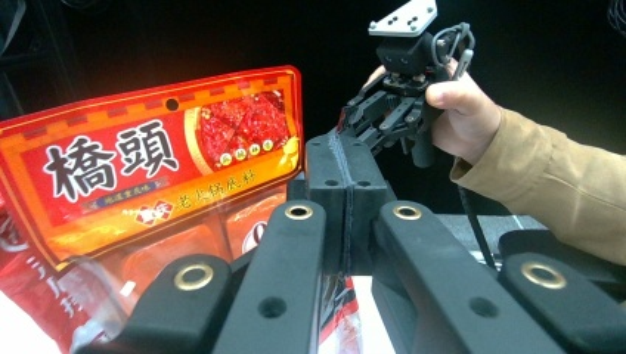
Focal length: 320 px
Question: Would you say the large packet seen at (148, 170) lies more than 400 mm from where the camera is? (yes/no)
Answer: No

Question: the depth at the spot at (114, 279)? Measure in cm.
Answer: 19.4 cm

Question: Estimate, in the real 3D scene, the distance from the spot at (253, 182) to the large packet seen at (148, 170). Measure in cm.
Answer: 7.2 cm

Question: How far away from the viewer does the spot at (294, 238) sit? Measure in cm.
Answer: 6.8 cm

